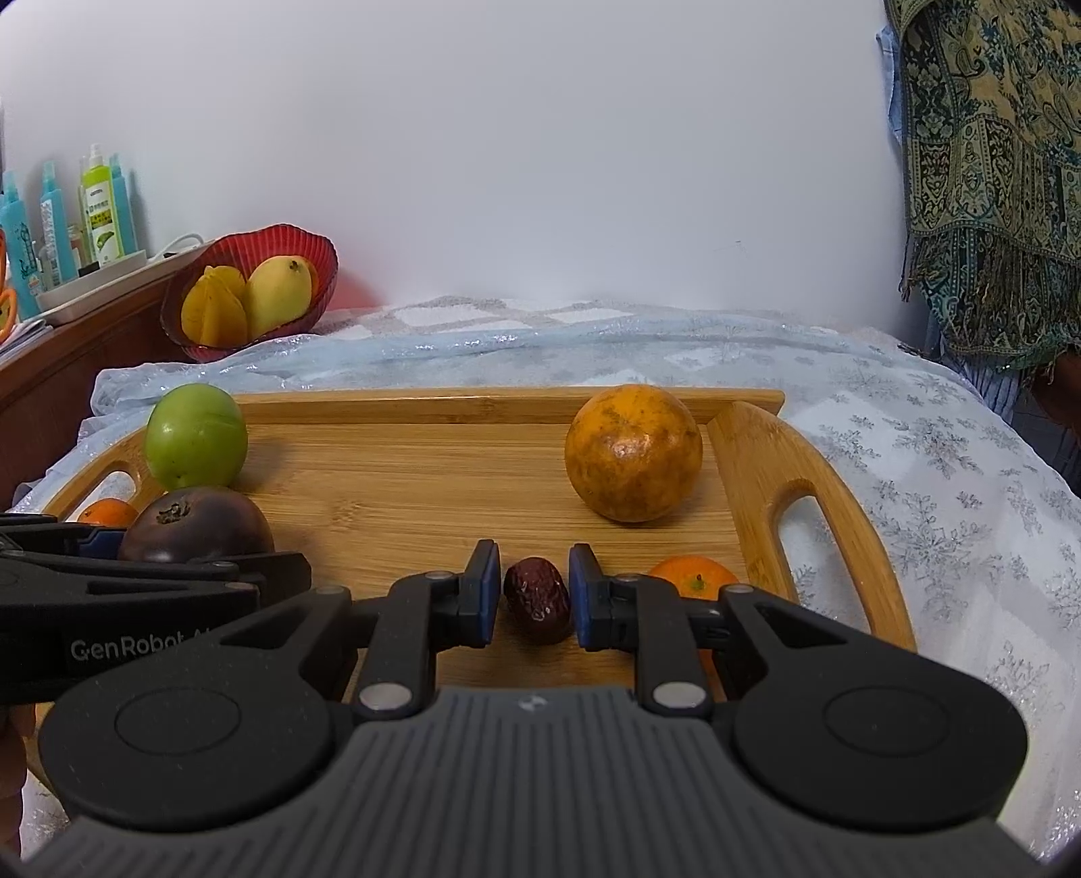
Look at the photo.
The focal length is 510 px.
[request] The red bowl near [242, 251] stays where it is. Does the orange near [632, 449] need to be moved left or right to reach it?
[reply] left
[request] in the picture, is the red bowl near [242, 251] down or up relative to the orange near [632, 449]?
[reply] up
[request] Based on the photo, is the orange near [632, 449] too wide to grip with fingers that open to 39 mm? Reply YES or NO.
[reply] YES
[request] i want the red bowl near [242, 251] where the tray near [384, 485] is. how far left/right, up/down and forward/back in camera terms? Use millimeters.
[reply] 308 right, 258 down, 312 back
[request] If the robot picked up the red bowl near [242, 251] and carried it to the orange near [632, 449], would that object end up farther from the camera or closer to it than where it started?
[reply] closer
